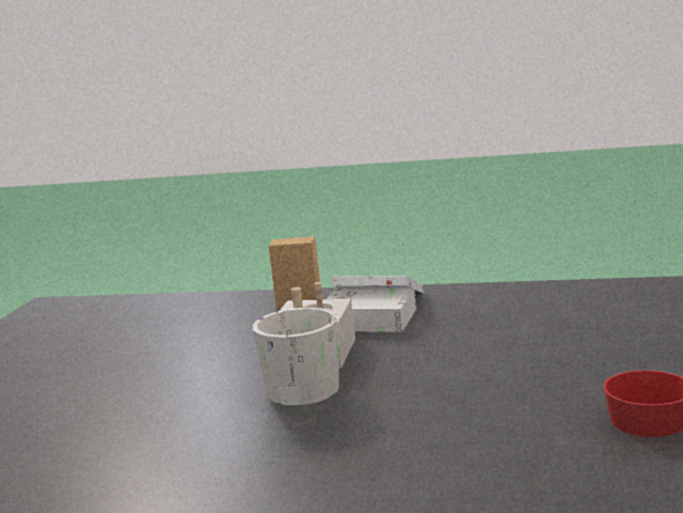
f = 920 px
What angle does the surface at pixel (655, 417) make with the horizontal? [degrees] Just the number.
80
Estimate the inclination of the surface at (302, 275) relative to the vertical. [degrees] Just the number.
0
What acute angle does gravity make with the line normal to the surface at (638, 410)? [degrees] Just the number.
82
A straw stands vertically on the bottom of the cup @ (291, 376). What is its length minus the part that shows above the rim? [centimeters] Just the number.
4.7
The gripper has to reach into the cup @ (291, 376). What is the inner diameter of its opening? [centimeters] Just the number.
5.7
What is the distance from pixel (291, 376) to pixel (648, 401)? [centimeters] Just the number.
25.0
